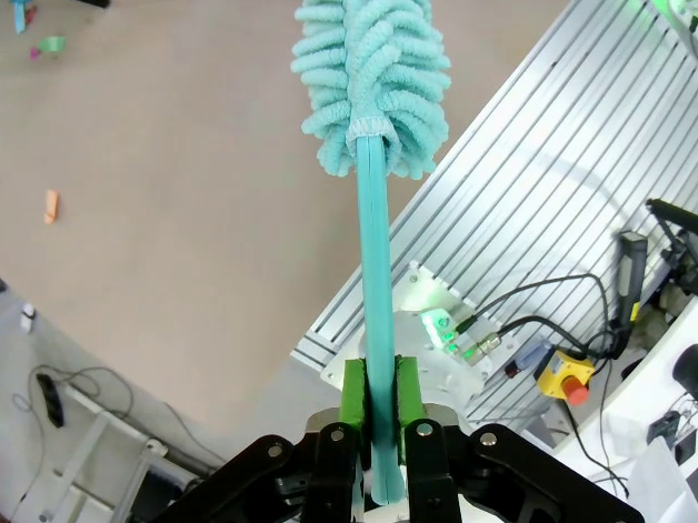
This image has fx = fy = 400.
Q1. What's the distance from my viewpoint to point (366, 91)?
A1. 12.7 centimeters

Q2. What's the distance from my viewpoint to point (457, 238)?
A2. 56.1 centimeters

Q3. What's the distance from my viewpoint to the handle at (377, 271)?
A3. 13.1 centimeters

